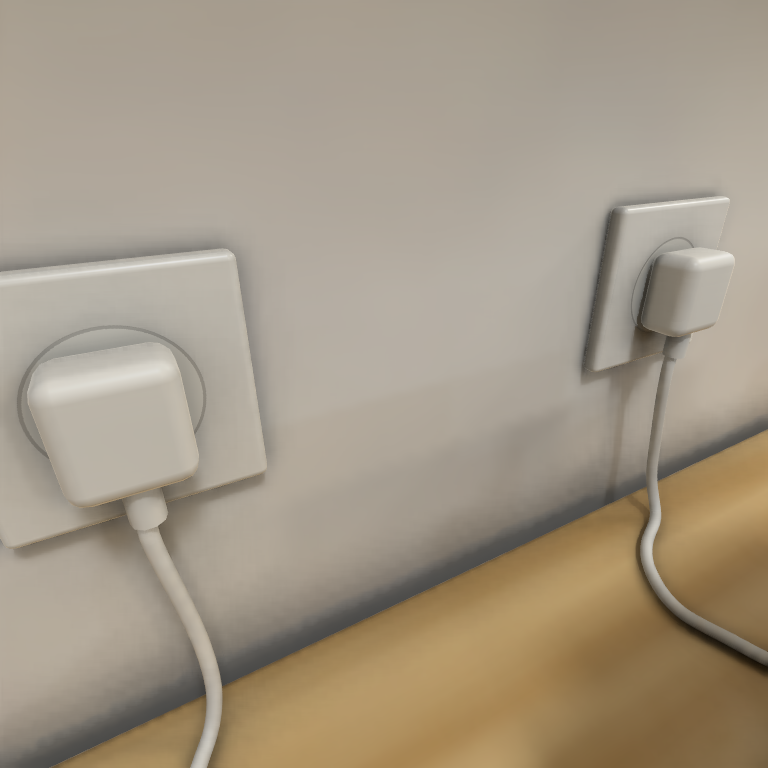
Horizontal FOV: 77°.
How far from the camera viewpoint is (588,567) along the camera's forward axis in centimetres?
26.6

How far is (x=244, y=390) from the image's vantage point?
167mm

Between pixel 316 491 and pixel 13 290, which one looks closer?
pixel 13 290

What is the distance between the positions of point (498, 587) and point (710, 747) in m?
0.100

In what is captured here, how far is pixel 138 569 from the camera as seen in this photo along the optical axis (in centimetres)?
18.4

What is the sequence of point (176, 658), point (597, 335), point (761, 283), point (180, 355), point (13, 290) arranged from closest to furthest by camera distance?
point (13, 290) < point (180, 355) < point (176, 658) < point (597, 335) < point (761, 283)

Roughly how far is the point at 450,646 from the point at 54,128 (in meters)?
0.243

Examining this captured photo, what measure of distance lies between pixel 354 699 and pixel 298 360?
0.145 m

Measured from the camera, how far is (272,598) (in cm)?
22.3

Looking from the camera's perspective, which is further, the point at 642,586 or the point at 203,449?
the point at 642,586

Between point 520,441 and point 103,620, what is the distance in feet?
0.679

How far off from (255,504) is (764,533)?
0.294 meters

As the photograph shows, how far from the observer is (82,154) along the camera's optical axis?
5.07 inches

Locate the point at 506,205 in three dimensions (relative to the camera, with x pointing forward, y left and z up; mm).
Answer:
(200, -51, 74)

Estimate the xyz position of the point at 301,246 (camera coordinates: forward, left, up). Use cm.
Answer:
(16.6, 2.8, 4.7)

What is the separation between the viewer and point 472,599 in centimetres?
24.9

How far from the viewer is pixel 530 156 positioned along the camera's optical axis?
196 mm

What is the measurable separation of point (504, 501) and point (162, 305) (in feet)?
0.694

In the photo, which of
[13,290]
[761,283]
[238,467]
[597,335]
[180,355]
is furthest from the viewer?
[761,283]

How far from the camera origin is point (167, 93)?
0.434 ft

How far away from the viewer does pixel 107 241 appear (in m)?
0.139

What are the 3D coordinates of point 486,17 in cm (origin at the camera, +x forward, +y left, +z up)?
(16.6, -3.5, 12.5)

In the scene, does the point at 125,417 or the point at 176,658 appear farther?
the point at 176,658
